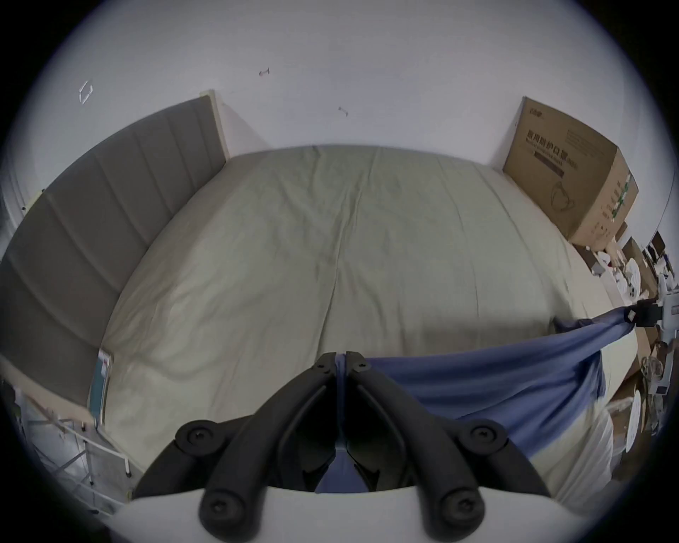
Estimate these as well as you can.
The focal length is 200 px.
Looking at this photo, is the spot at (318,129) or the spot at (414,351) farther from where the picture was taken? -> the spot at (318,129)
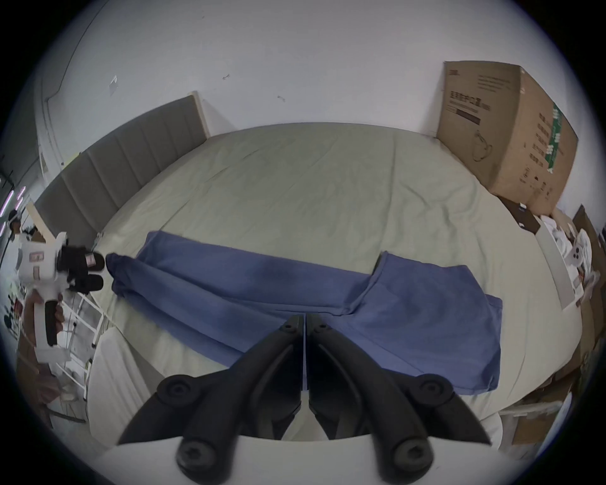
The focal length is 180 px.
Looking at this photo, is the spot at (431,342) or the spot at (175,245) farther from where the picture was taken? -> the spot at (175,245)
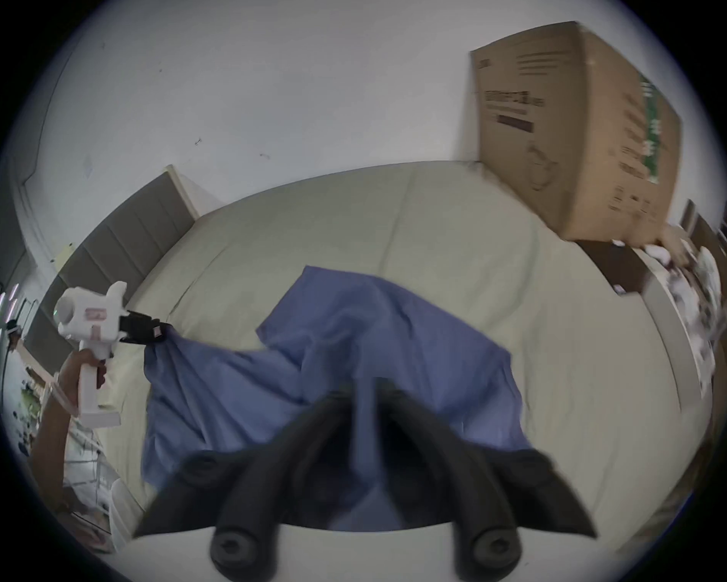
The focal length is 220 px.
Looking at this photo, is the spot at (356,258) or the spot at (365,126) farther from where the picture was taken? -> the spot at (365,126)
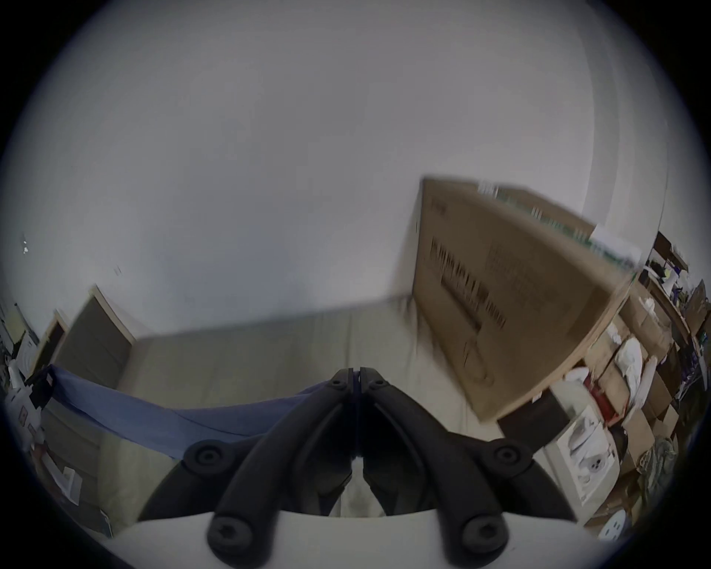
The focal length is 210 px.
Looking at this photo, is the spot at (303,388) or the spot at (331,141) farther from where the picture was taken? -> the spot at (303,388)
